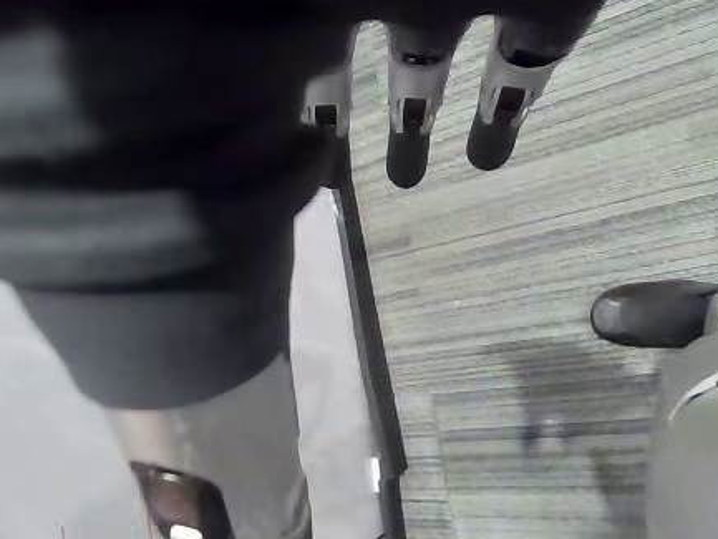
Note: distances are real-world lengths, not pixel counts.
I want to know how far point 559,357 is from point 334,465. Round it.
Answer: ~31 centimetres
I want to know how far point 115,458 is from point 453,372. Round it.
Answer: ~47 centimetres
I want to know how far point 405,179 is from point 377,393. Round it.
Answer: ~57 centimetres
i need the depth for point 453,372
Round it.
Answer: ~69 centimetres
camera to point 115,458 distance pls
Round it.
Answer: ~33 centimetres
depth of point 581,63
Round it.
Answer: ~66 centimetres
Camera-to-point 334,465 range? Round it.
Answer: ~59 centimetres
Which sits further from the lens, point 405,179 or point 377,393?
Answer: Point 377,393
